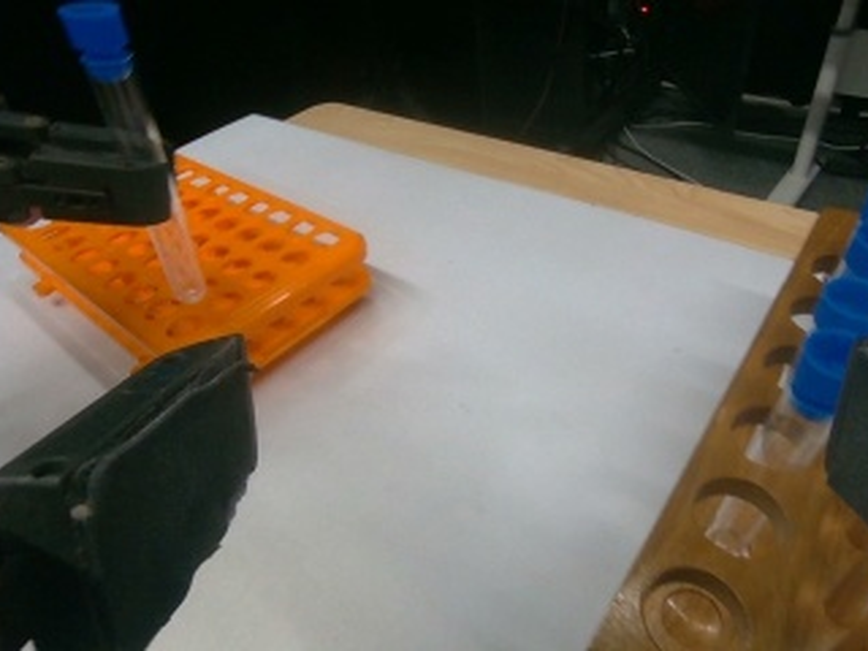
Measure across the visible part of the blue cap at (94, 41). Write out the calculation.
True span: about 1.6 cm
Opposite edges: (75, 48), (126, 31)
Span in pixels = sqrt((126 - 75)^2 + (48 - 31)^2) = 54 px
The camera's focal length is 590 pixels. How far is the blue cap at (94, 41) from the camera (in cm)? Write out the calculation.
Distance = focal length * true span / span in pixels = 590 * 1.6 / 54 = 17.5 cm
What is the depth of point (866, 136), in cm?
172.6
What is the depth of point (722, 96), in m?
1.586
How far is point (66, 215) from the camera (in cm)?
20.2
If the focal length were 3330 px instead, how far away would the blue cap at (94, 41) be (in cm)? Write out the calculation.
Distance = focal length * true span / span in pixels = 3330 * 1.6 / 54 = 98.7 cm
